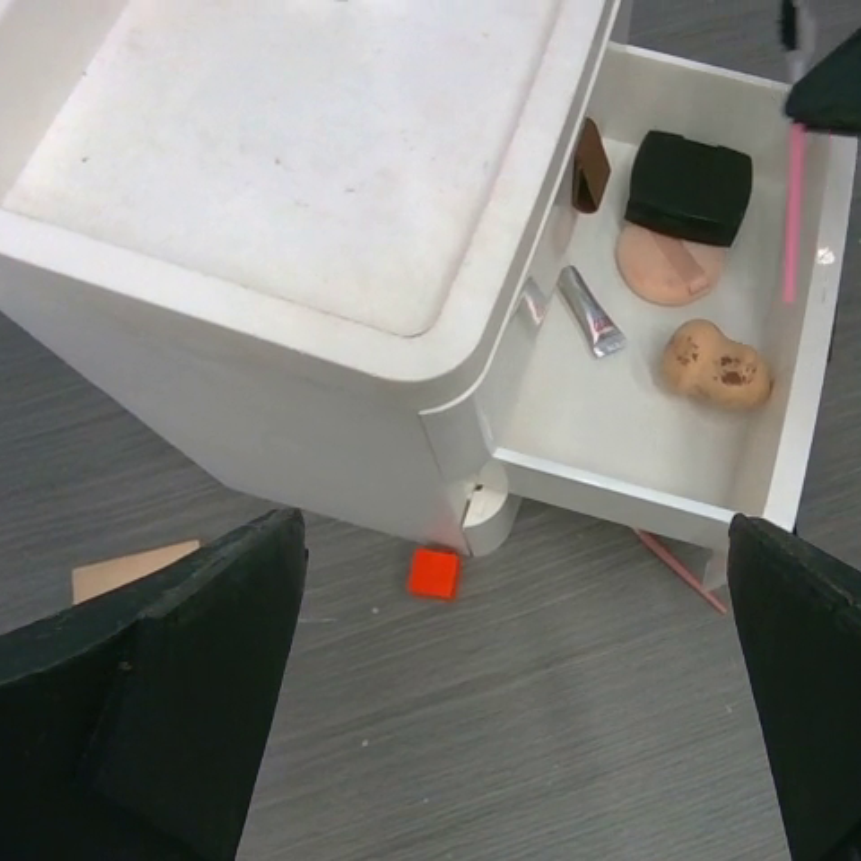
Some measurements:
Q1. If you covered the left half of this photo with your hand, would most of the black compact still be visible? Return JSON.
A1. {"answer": "yes"}

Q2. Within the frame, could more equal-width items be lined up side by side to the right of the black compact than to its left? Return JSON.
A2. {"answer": "no"}

